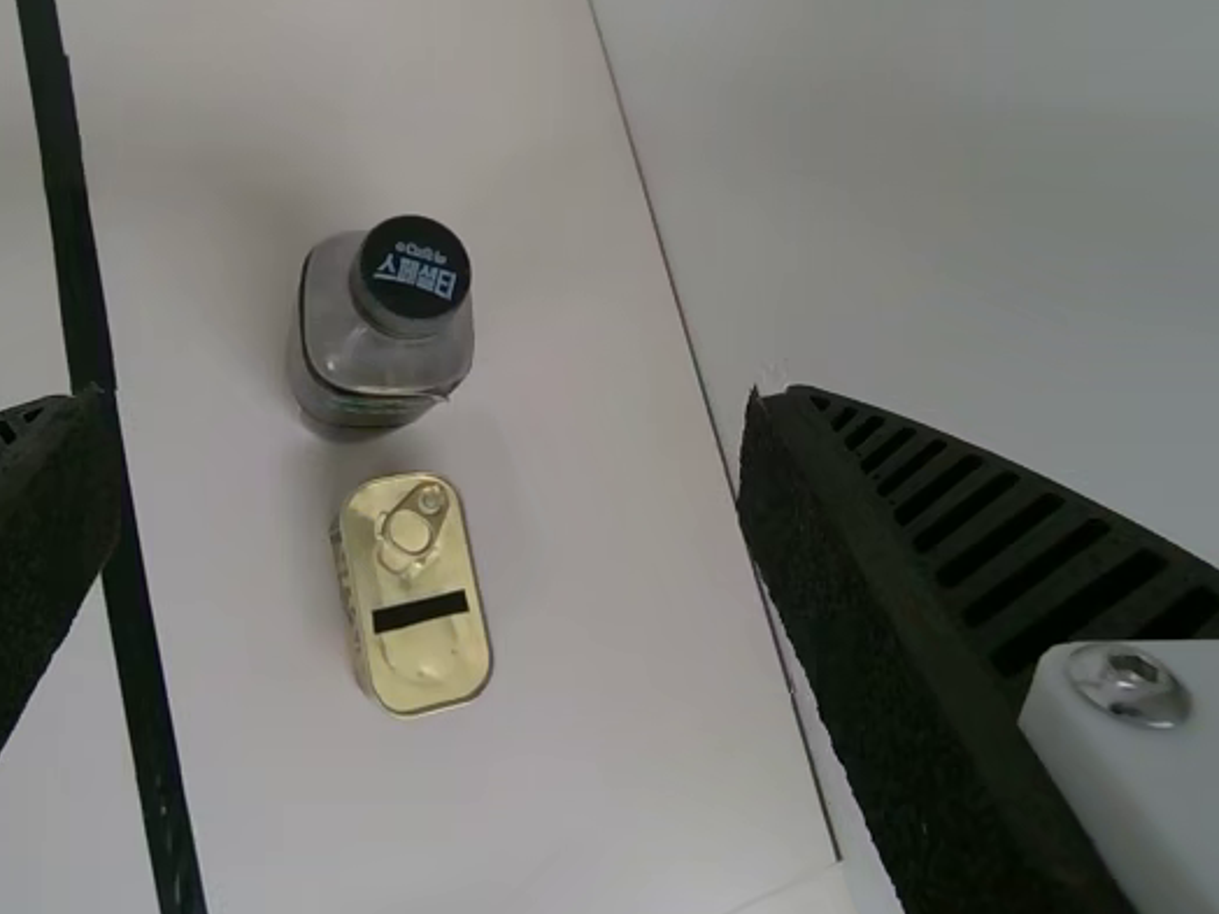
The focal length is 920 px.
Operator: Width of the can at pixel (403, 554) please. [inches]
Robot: 2.3 inches.
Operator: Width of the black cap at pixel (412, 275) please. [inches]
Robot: 1.5 inches.
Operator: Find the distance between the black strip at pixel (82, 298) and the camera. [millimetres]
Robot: 432 millimetres.
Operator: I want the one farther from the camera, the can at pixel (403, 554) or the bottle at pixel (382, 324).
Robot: The can.
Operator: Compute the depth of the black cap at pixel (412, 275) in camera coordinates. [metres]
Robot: 0.305 metres.
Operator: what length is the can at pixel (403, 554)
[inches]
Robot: 3.9 inches.
